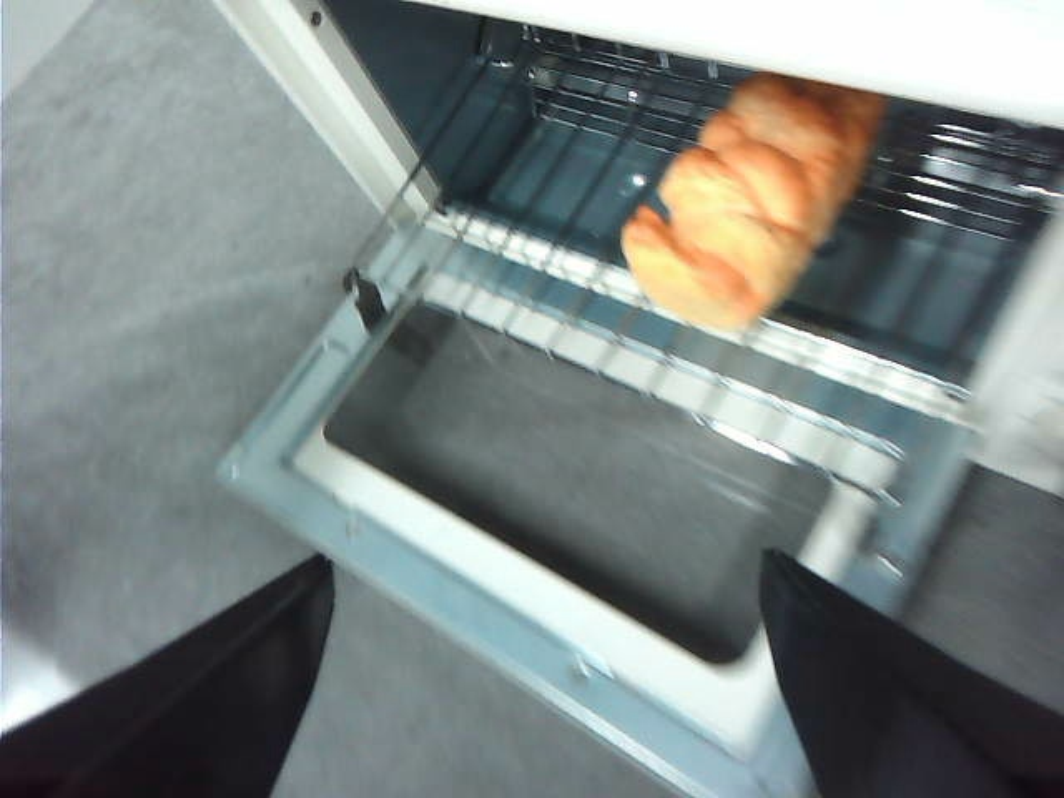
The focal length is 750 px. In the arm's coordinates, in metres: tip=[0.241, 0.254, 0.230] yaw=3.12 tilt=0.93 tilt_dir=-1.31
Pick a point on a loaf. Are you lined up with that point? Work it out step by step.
Loaf: pixel (757, 192)
Where the gripper would land if it went straight down: (718, 706)
Error right in the image ~ 0.043 m
Error up in the image ~ 0.144 m
Image right, in the arm's axes = (cos(yaw), sin(yaw)) = (cos(3.12), sin(3.12)) = (-1.000, 0.022)
Image up, in the arm's axes = (-sin(yaw), cos(yaw)) = (-0.022, -1.000)
Move = error right * image right + error up * image up = 0.043 * (-1.000, 0.022) + 0.144 * (-0.022, -1.000) = (-0.046, -0.143) m
New position = tip + move = (0.241, 0.254) + (-0.046, -0.143) = (0.195, 0.111) m
Distance to move = sqrt((-0.046)**2 + (-0.143)**2) = 0.150 m
Lined up (within 0.02 m)? 0.150 >= 0.02, so no
